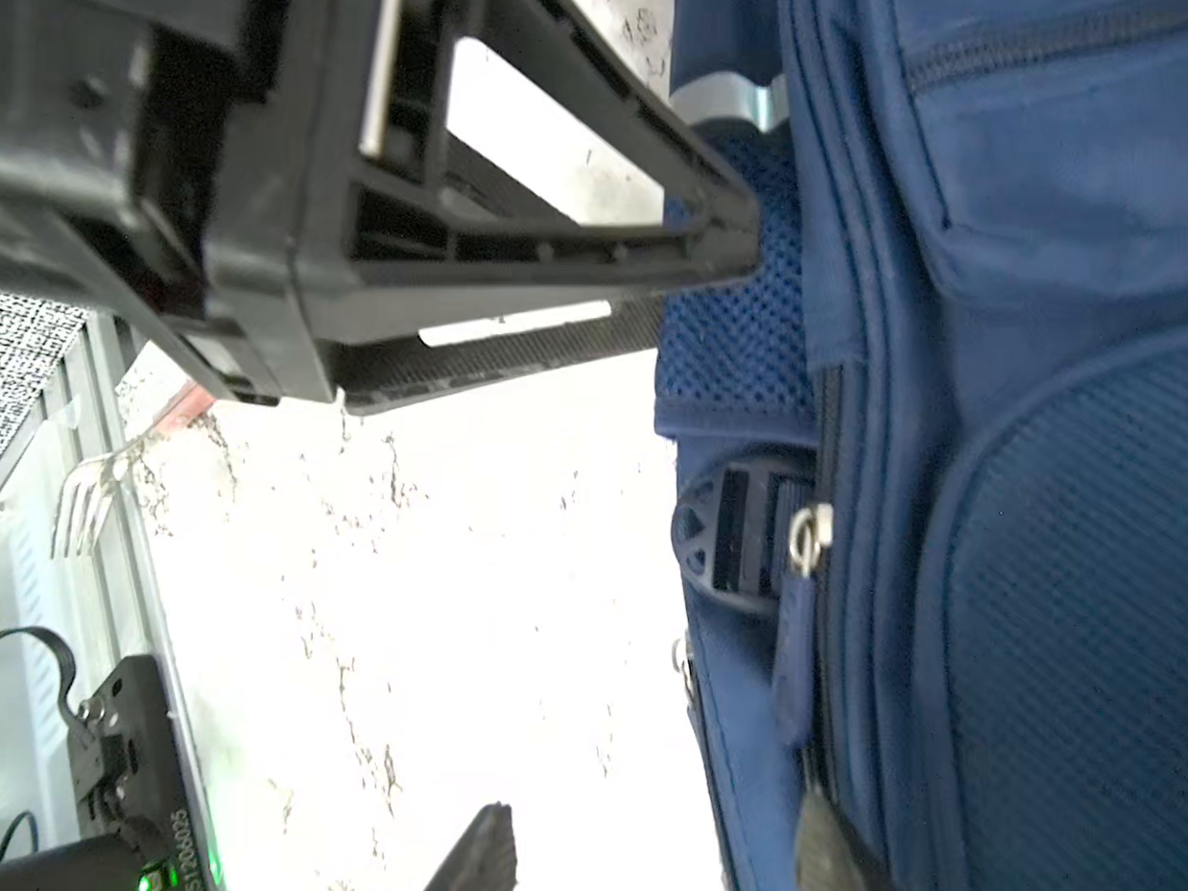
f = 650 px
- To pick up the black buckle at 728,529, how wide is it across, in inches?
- 1.0 in
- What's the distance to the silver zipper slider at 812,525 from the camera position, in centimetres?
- 13.0 cm
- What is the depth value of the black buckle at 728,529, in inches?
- 5.5 in
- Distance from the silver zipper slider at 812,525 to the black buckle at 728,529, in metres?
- 0.019 m
